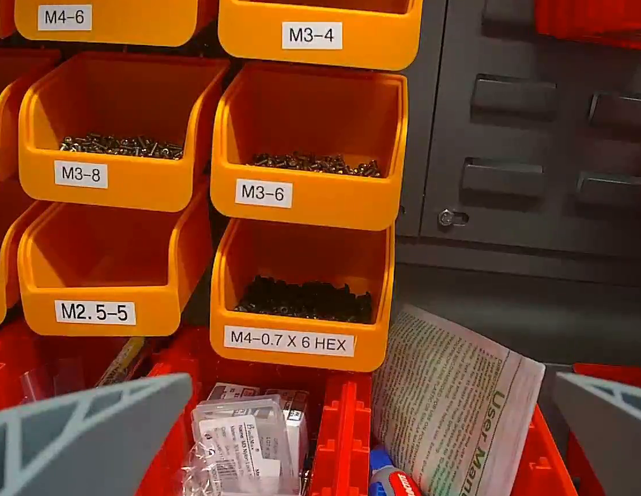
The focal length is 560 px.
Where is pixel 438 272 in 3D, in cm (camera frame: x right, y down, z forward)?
(7.6, 1.7, 35.9)

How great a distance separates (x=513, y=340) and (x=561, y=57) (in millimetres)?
183

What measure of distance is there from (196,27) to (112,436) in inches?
8.25

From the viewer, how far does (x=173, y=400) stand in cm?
10.6

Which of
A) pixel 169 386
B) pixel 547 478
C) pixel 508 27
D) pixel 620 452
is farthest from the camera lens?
pixel 508 27

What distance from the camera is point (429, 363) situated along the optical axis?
29.4 cm

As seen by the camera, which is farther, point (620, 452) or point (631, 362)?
point (631, 362)

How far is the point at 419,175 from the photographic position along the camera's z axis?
0.34 meters

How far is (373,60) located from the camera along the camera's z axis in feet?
0.81

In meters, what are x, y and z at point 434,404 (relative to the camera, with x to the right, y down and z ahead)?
(0.057, 0.080, 0.278)

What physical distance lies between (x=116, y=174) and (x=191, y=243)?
0.05 m

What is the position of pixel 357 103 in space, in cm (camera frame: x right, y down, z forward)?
(2.0, -8.1, 31.3)

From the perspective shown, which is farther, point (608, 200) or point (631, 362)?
point (631, 362)

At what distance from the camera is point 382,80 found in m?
0.30

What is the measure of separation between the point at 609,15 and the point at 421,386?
0.652 feet

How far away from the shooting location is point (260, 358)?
11.51 inches

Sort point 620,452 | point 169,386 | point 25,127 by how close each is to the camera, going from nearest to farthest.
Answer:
point 620,452
point 169,386
point 25,127

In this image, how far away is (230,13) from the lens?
0.810 feet

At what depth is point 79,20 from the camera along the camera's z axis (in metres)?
0.25

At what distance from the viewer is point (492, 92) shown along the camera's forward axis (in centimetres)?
31.8

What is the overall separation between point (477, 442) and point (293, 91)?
204 millimetres

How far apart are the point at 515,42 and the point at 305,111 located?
0.422 feet

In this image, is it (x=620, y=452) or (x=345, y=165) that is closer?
(x=620, y=452)
